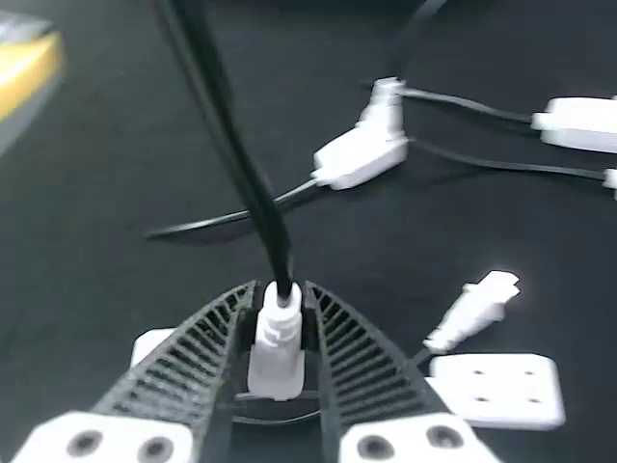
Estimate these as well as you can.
[request] Considering only the small white two-prong plug at pixel [274, 342] and the white outlet block at pixel [496, 388], is the small white two-prong plug at pixel [274, 342] in the foreground or the background?
A: the background B: the foreground
[reply] B
[request] Taking x as the pixel column, increasing rightward, which object would argmax over x return: the white outlet block at pixel [496, 388] or the small white two-prong plug at pixel [274, 342]?
A: the white outlet block B: the small white two-prong plug
[reply] A
[request] Starting above the loose white plug at pixel [478, 300], does the gripper need to move left in the image to reach the small white two-prong plug at pixel [274, 342]?
A: no B: yes
[reply] B
[request] Pulling a blind down over this picture from the top, which disappears first: the loose white plug at pixel [478, 300] or the white outlet block at pixel [496, 388]?
A: the loose white plug B: the white outlet block
[reply] A
[request] In photo terms, if a rope tied to the white outlet block at pixel [496, 388] is pulled rightwards, does the white outlet block at pixel [496, 388] move toward the centre or away from the centre?
A: toward the centre B: away from the centre
[reply] B
